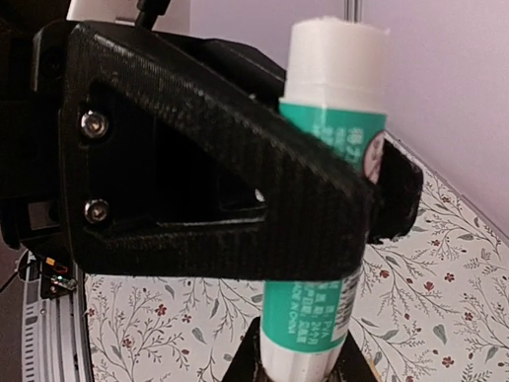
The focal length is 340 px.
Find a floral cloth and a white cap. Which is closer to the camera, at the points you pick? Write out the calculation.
Floral cloth: pixel (455, 319), depth ≈ 41.7 cm
White cap: pixel (336, 64), depth ≈ 5.1 cm
Compare the depths: 5.1 < 41.7
Closer to the camera: white cap
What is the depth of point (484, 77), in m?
0.499
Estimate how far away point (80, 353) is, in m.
0.383
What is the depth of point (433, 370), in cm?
36.2
